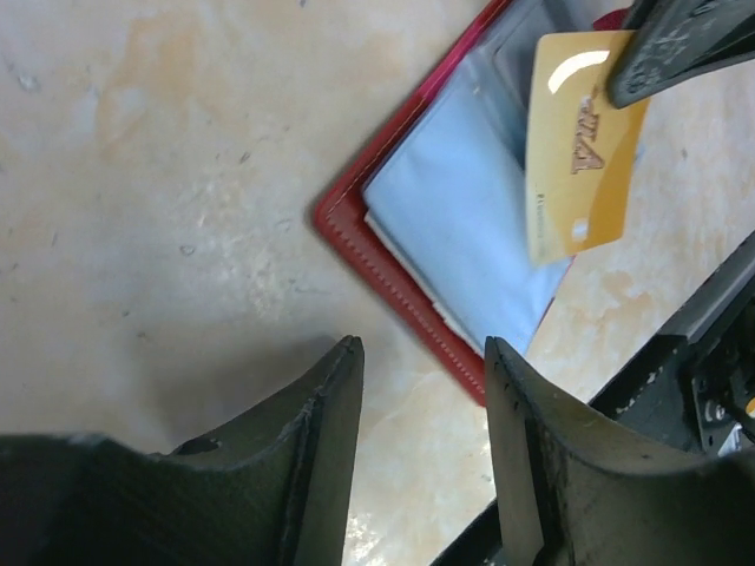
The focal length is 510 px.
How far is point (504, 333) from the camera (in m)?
0.190
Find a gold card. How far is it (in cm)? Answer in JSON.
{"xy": [582, 138], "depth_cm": 19.0}
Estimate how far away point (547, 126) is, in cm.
18.1
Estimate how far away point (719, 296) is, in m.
0.342
